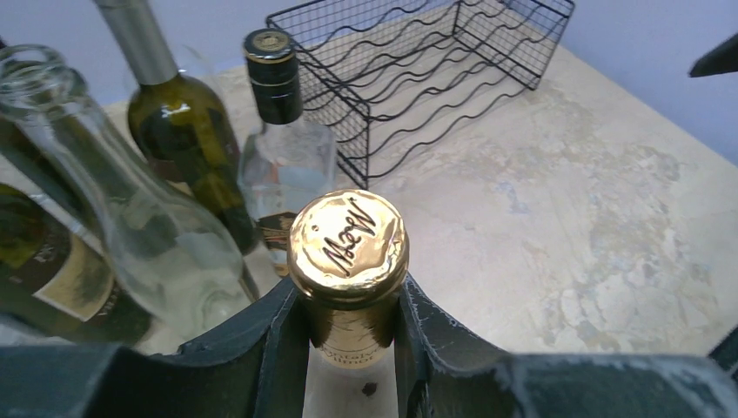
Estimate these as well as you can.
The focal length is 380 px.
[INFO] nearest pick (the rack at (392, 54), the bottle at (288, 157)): the bottle
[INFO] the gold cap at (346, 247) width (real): 3cm
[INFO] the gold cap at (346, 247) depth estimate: 10cm
